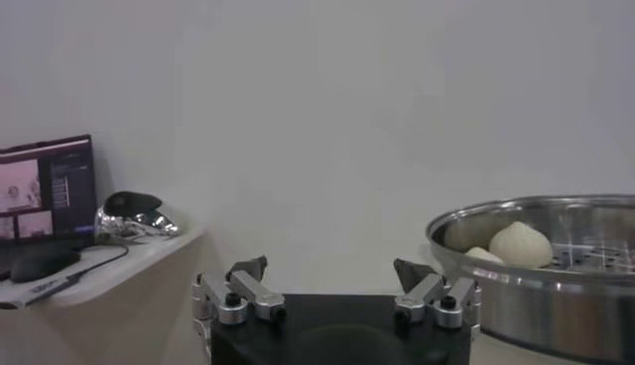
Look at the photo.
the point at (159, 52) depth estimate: 74.0 centimetres
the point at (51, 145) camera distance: 78.2 centimetres
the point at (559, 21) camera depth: 60.5 centimetres
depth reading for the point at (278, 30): 69.1 centimetres
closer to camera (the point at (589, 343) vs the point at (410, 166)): the point at (589, 343)
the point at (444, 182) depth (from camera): 67.8 centimetres
